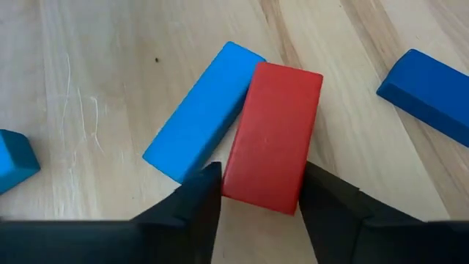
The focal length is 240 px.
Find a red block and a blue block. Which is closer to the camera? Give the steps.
Red block: at (271, 136), depth ~ 9.1 cm
Blue block: at (201, 110), depth ~ 11.6 cm
Comparison: 9.1 < 11.6
Answer: red block
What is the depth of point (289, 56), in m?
0.137
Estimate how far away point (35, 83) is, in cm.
14.3
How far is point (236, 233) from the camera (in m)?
0.114
